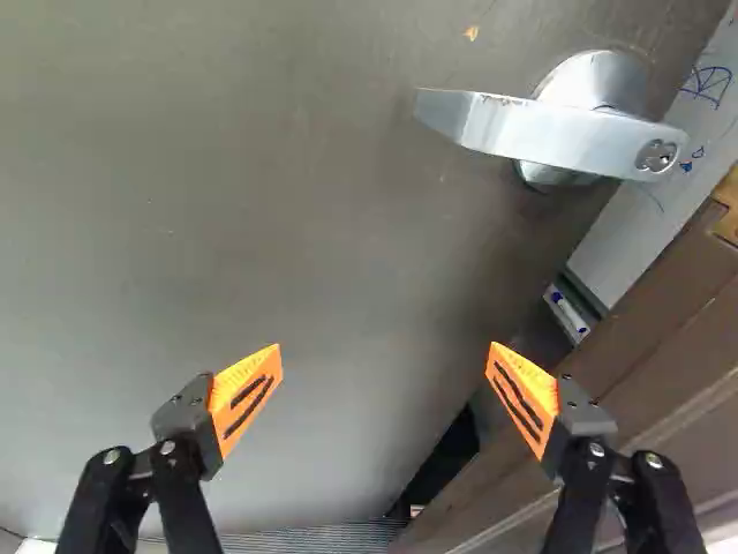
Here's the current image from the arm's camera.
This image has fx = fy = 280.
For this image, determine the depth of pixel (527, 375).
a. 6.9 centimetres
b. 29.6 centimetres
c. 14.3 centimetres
c.
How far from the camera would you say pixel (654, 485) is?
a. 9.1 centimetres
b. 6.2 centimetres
a.
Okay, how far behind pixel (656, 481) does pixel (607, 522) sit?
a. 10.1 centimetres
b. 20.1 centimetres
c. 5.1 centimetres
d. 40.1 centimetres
a.
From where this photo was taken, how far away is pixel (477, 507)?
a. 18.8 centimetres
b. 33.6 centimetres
b.
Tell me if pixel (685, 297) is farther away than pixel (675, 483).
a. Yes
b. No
a.
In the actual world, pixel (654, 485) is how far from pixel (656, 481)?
0.2 centimetres.
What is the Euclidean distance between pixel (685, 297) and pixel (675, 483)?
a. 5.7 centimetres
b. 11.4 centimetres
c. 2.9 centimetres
b.
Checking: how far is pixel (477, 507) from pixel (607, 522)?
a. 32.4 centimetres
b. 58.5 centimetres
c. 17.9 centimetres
c.
